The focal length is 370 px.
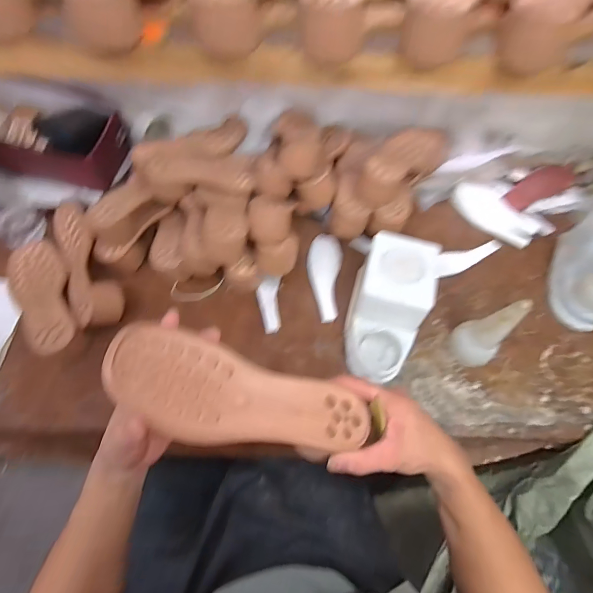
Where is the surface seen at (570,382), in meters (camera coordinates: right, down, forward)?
(0.440, 0.139, 0.597)

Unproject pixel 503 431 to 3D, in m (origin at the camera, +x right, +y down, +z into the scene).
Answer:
(0.307, 0.199, 0.550)

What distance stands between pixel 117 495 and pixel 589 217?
82.3cm

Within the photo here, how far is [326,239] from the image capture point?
683 mm

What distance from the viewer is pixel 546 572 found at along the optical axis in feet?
2.347

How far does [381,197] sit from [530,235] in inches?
12.87

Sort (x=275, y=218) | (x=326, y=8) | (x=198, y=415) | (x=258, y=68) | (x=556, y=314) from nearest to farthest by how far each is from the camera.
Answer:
(x=198, y=415) < (x=326, y=8) < (x=258, y=68) < (x=275, y=218) < (x=556, y=314)

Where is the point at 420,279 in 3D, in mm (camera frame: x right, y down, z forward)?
(178, -25, 535)

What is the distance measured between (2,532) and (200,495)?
0.930 meters

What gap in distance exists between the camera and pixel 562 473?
55.5 centimetres

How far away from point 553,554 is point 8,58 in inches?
46.65

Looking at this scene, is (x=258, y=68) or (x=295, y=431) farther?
(x=258, y=68)

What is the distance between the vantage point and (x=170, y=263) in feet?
2.069

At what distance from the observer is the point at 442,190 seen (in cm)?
75.4

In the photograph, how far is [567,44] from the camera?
1.272 feet

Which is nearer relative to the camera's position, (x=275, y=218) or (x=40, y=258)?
(x=275, y=218)

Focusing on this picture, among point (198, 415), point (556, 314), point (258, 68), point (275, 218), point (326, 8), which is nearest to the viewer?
point (198, 415)

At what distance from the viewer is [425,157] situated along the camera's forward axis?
2.313ft

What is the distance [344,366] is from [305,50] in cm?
42.3

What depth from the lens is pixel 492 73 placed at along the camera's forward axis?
1.390ft

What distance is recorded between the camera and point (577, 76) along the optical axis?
1.383ft

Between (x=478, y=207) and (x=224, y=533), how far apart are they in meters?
0.723
